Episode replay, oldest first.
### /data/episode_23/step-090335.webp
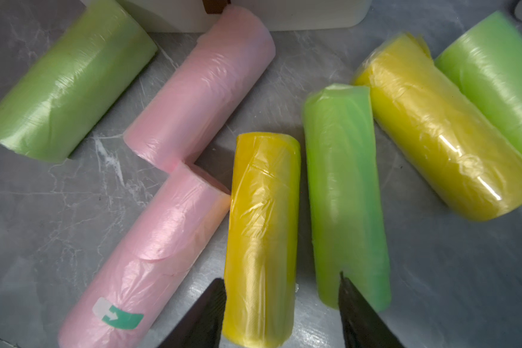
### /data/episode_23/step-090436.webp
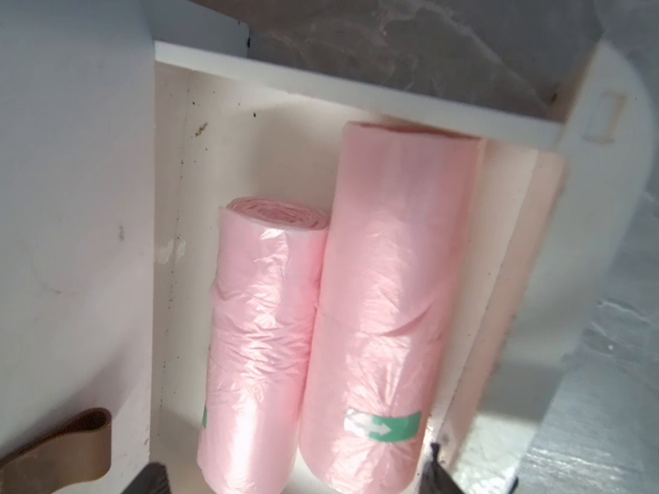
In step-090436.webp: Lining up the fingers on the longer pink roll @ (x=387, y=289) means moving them 31 mm to the right and 20 mm up.
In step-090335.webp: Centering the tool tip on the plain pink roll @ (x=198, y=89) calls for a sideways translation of 60 mm to the left.
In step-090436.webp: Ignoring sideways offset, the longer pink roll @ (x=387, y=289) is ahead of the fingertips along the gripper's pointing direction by 51 mm.
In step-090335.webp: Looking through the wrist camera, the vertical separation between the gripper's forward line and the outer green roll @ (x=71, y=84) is 77 mm up.
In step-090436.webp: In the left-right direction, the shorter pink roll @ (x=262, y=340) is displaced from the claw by 13 mm to the left.
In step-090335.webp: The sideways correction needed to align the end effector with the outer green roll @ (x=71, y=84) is 165 mm to the left.
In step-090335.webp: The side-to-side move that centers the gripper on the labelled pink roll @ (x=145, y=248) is 86 mm to the left.
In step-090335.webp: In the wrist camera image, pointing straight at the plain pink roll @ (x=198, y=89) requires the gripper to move up.
